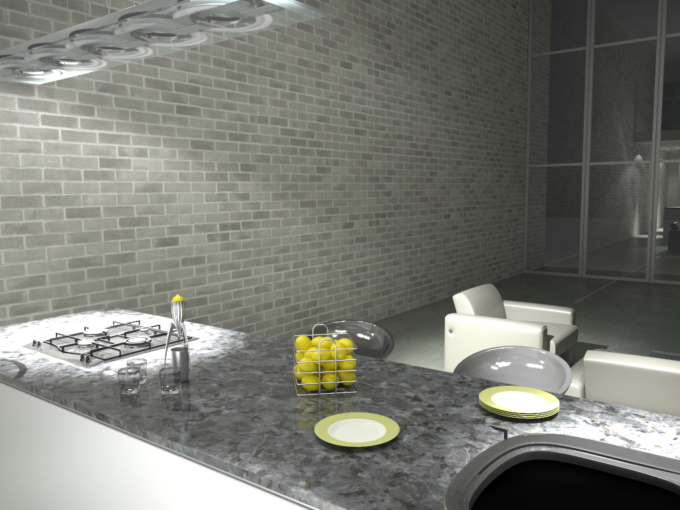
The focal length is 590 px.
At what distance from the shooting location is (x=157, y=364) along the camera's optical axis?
7.00 feet

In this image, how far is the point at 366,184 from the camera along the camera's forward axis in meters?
6.85

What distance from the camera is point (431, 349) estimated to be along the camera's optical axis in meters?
5.91

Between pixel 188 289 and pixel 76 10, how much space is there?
7.23 ft

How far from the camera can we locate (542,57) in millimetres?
10575

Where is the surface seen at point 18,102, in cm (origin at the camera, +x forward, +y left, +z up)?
(373, 203, 96)

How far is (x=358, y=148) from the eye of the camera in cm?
669

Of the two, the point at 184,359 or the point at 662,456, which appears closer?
the point at 662,456

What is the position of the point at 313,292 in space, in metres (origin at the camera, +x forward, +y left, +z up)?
(6.20, 0.28, -0.39)

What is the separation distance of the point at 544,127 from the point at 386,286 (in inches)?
209

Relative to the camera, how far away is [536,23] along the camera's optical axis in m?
10.6

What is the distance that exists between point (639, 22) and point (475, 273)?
16.1 feet

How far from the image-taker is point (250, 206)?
5388mm

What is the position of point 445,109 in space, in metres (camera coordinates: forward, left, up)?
(8.31, -1.49, 2.06)

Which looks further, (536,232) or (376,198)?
(536,232)

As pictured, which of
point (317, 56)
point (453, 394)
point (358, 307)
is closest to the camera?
point (453, 394)

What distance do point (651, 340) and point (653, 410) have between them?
11.5 ft

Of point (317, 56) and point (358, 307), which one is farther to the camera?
point (358, 307)

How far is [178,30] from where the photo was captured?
1.61 meters

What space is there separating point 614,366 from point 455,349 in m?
1.94

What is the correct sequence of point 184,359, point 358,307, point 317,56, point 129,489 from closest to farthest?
point 129,489 < point 184,359 < point 317,56 < point 358,307

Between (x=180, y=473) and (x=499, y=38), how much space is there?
965 cm

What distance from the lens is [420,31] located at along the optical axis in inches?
301
